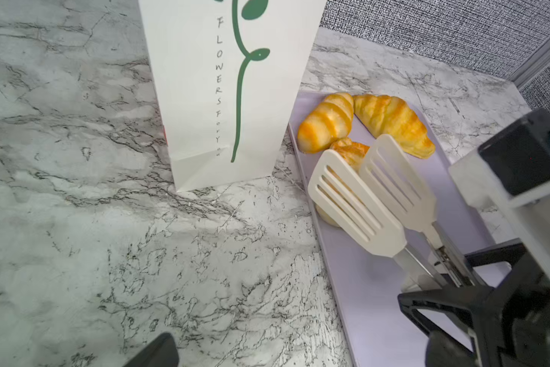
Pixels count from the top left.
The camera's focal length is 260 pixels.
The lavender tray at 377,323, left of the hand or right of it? right
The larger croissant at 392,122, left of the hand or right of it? right
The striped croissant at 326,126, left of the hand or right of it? right
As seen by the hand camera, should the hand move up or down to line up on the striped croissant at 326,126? up
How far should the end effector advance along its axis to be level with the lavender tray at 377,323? around 12.6 centimeters
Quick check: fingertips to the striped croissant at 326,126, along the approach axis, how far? around 28.3 centimeters
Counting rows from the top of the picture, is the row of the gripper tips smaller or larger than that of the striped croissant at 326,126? larger
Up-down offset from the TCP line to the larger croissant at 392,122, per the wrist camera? up by 1.6 centimeters
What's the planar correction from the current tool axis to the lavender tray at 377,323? right by 8.6 centimeters; down by 14.4 centimeters
